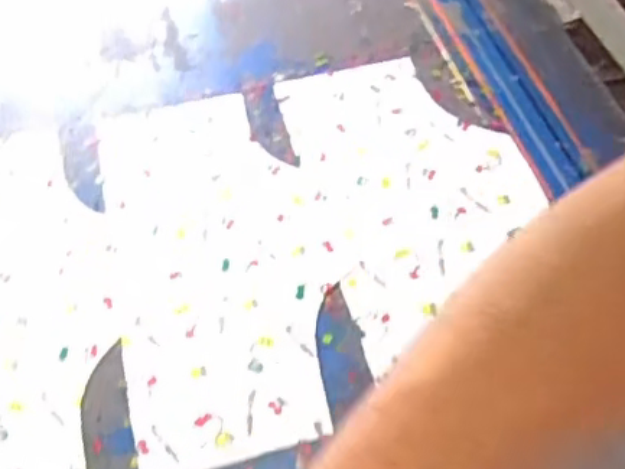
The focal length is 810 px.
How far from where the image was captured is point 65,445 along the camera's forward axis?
1.652ft

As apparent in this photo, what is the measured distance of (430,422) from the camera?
280mm

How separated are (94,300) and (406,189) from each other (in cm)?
24.0

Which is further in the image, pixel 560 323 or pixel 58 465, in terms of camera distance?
pixel 58 465

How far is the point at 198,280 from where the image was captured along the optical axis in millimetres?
575

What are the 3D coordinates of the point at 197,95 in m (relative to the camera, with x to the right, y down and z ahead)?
(-0.098, -0.118, 0.700)

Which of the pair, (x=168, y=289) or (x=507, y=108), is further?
(x=507, y=108)

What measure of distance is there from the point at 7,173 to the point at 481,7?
17.31 inches

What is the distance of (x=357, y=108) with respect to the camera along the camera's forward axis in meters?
0.675

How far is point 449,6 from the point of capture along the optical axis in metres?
0.753

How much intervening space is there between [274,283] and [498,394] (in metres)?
0.309

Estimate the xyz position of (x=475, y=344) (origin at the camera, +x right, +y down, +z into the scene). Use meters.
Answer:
(0.057, 0.038, 0.279)

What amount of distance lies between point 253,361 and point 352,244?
116 millimetres

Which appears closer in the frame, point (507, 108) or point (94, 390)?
point (94, 390)

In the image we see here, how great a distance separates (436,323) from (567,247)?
5.6 cm

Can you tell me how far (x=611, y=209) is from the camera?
0.275 metres

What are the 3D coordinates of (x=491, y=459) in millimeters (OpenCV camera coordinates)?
(63, 79, 278)

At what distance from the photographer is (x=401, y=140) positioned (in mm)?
653

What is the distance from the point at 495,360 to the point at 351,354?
0.858 ft

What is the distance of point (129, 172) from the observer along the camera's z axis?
25.41 inches

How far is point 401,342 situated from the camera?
0.533 m

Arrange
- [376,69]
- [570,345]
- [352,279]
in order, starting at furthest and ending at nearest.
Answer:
[376,69] > [352,279] > [570,345]

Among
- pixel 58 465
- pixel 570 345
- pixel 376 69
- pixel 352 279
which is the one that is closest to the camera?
pixel 570 345
